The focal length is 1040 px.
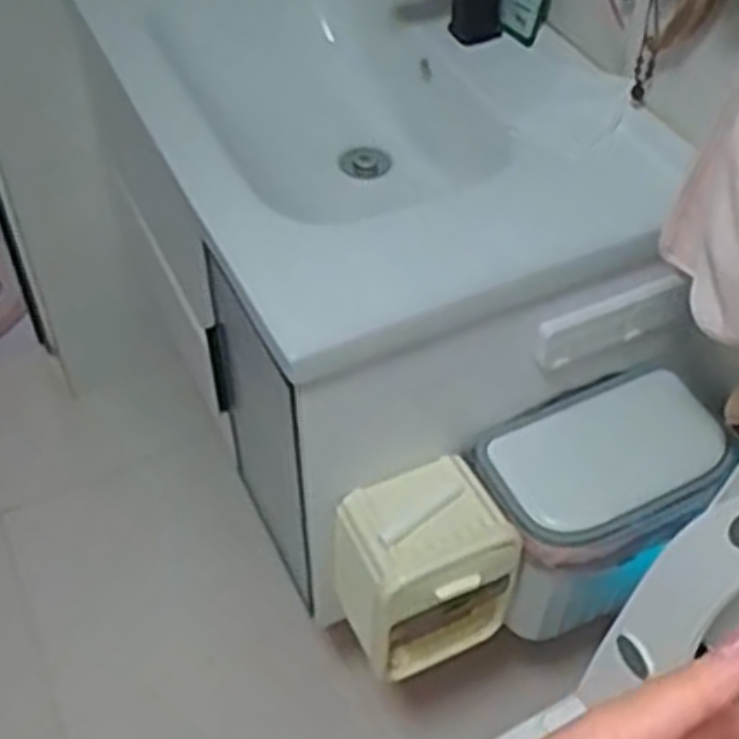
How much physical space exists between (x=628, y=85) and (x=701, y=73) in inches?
3.19

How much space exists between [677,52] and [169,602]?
1196 mm

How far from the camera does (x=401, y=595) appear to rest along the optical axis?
38.09 inches

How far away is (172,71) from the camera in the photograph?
124.4cm

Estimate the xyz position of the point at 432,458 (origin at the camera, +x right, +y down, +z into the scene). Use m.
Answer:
(0.065, 0.091, 1.060)

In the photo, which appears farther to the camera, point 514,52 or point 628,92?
point 514,52

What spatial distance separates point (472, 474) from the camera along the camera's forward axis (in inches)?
41.90

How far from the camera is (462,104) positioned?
1227 mm

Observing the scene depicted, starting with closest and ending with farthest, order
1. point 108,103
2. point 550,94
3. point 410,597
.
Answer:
point 410,597 → point 550,94 → point 108,103

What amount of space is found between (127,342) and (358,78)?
0.673 metres

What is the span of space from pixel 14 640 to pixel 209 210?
882 mm

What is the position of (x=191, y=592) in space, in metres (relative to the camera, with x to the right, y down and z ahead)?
(-0.293, 0.368, 1.743)

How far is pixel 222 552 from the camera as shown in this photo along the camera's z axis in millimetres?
1757

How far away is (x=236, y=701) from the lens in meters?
1.741

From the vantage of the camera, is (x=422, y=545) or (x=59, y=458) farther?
(x=59, y=458)

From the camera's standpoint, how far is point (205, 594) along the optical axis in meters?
1.748

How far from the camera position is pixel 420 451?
1.049 m

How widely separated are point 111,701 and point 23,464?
403 millimetres

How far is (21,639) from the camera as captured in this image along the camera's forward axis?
1.664 m

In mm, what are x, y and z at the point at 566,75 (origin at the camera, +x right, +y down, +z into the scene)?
(217, -325, 1124)

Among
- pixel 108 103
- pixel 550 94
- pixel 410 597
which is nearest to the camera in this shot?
pixel 410 597

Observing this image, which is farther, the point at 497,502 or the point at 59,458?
the point at 59,458

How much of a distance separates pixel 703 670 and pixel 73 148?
1585 mm
